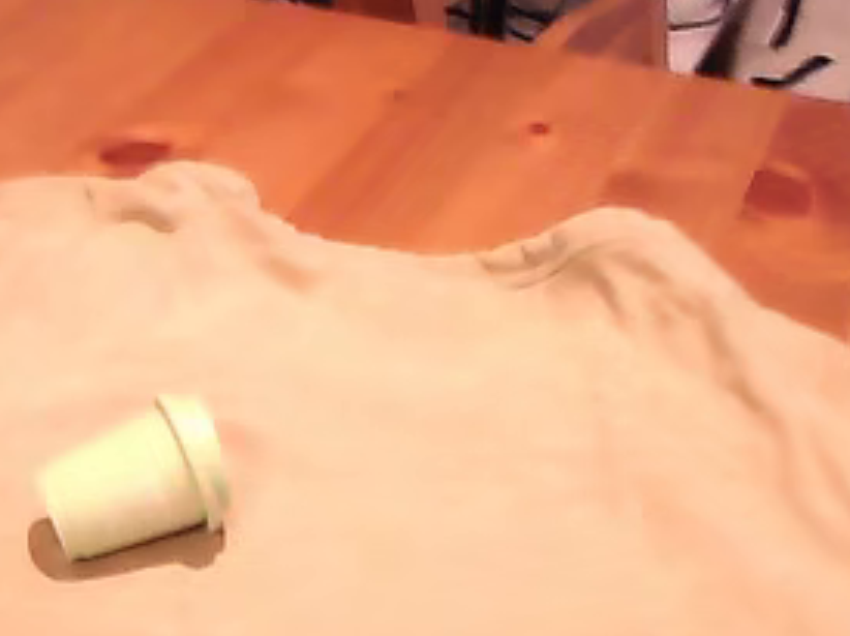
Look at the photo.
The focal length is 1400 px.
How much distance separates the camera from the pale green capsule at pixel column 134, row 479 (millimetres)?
332 millimetres.

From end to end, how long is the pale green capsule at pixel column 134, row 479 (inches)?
1.7 inches.

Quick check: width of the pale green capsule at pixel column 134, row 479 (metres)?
0.030 metres.

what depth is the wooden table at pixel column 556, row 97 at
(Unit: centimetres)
54.3 centimetres.

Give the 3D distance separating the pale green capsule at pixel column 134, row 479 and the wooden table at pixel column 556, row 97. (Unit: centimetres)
29.6 centimetres.

